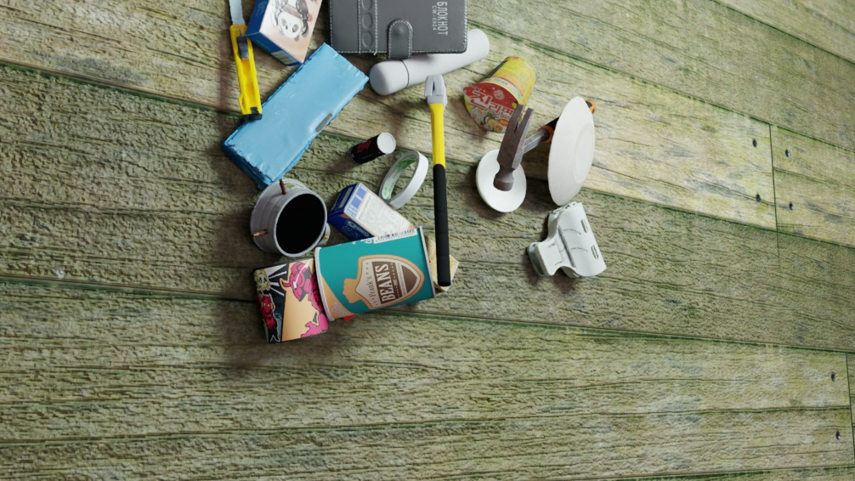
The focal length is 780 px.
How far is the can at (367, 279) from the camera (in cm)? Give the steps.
Edge pixels: (318, 287), (429, 264)
Actual size across the view ≈ 15.1 cm
Apparent size = √((429 − 318)² + (287 − 264)²) = 113 px
Distance = focal length × actual size / apparent size = 780 × 15.1 / 113 = 104.2 cm
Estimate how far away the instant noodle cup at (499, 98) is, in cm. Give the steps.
Edge pixels: (472, 118), (536, 72)
Actual size across the view ≈ 13.1 cm
Apparent size = √((536 − 472)² + (118 − 72)²) = 79 px
Distance = focal length × actual size / apparent size = 780 × 13.1 / 79 = 129.3 cm
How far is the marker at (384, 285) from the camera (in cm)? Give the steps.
Edge pixels: (344, 280), (425, 280)
Actual size across the view ≈ 11.5 cm
Apparent size = 425 − 344 = 81 px
Distance = focal length × actual size / apparent size = 780 × 11.5 / 81 = 110.7 cm
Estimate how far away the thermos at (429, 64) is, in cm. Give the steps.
Edge pixels: (369, 83), (488, 40)
Actual size across the view ≈ 20.1 cm
Apparent size = √((488 − 369)² + (83 − 40)²) = 127 px
Distance = focal length × actual size / apparent size = 780 × 20.1 / 127 = 123.4 cm
